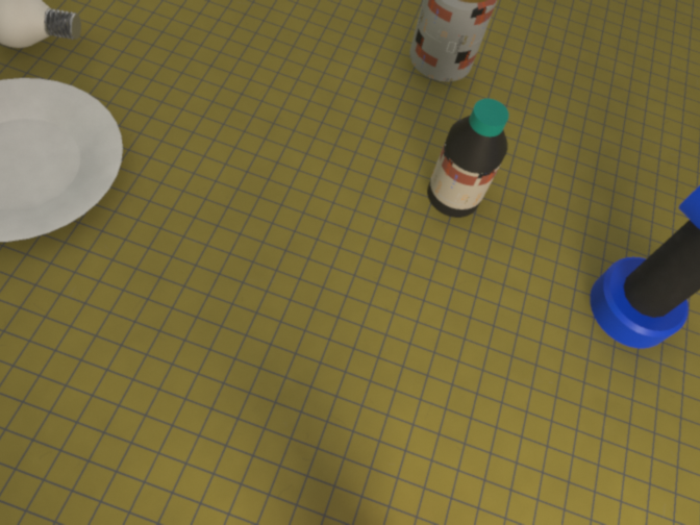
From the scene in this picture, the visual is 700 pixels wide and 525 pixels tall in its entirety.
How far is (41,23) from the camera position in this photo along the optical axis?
24.15 inches

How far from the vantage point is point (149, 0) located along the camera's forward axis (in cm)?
69.8

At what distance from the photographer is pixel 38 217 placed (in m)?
0.543

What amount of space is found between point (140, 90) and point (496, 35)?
407 millimetres

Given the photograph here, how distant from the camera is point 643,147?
2.240 feet

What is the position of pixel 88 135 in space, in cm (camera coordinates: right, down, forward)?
(-24.2, -11.7, 59.1)

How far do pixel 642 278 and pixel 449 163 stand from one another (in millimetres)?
189

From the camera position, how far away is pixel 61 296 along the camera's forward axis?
52.4 cm

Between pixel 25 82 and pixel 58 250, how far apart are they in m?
0.180

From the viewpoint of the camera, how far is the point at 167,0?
0.701 meters

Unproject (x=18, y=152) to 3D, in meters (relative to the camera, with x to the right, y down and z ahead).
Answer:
(-0.300, -0.099, 0.580)

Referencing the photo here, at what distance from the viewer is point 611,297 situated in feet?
1.787

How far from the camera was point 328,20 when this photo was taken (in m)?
0.717

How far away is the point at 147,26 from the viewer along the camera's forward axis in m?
0.679

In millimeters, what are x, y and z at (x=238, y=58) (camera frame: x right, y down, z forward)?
(-118, -216, 672)

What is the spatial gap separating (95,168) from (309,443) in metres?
0.311
